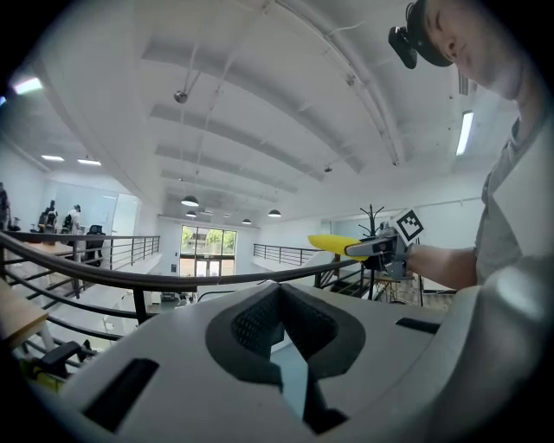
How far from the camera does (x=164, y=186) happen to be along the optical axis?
15.155ft

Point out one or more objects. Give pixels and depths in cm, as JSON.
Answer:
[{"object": "corn cob", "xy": [333, 247], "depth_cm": 30.6}]

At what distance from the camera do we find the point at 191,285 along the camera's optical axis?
1.926 ft

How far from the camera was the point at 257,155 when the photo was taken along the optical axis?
3.687 meters

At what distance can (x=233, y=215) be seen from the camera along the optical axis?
22.377 feet

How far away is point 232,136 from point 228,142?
0.352 metres

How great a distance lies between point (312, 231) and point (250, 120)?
4.470 m

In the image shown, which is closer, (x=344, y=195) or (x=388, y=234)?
(x=388, y=234)

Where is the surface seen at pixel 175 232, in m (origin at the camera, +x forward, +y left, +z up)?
(5.739, 5.331, -0.617)

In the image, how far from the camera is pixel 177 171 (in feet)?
13.048

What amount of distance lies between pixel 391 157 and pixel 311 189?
10.766ft

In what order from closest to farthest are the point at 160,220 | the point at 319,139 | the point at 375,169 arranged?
1. the point at 319,139
2. the point at 375,169
3. the point at 160,220

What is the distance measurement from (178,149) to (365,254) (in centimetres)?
482.8

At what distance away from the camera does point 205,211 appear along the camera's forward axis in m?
6.243

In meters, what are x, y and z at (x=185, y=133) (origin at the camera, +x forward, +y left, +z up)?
(2.561, 2.365, 2.222)

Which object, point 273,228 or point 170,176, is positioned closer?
point 170,176

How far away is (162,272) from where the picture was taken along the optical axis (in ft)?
16.962

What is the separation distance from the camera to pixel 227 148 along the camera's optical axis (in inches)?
132.07
